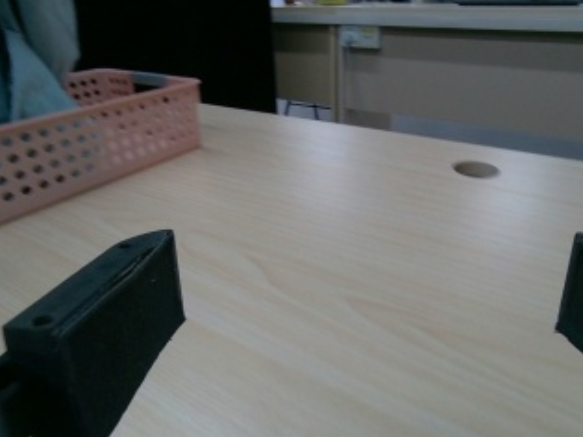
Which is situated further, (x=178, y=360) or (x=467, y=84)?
(x=467, y=84)

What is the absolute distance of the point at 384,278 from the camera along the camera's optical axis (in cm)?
27.7

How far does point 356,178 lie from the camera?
42.4 cm

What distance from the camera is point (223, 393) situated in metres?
0.208

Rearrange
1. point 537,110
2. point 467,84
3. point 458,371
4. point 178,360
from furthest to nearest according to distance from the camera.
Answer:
point 467,84 > point 537,110 > point 178,360 > point 458,371

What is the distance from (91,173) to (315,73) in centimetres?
159.8

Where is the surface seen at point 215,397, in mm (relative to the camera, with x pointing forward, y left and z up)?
(206, 38, -90)

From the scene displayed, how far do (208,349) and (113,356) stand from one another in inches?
6.78

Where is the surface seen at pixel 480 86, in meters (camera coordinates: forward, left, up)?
(1.459, -0.719, 0.504)

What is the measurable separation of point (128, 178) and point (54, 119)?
94 mm

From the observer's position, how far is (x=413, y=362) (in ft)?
0.699

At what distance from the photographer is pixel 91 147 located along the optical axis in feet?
1.385

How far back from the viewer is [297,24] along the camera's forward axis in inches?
70.96

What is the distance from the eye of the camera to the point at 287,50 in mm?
1894

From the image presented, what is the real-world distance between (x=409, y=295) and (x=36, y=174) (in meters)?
0.349

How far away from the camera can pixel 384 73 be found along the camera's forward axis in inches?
65.62

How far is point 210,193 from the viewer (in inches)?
16.30

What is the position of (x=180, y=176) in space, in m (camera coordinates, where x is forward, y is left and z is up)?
(0.455, 0.120, 0.046)

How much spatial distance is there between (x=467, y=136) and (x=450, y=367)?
2412 mm

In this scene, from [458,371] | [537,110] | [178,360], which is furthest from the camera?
[537,110]

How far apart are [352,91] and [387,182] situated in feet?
4.891

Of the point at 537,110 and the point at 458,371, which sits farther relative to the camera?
the point at 537,110

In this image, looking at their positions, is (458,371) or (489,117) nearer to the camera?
(458,371)
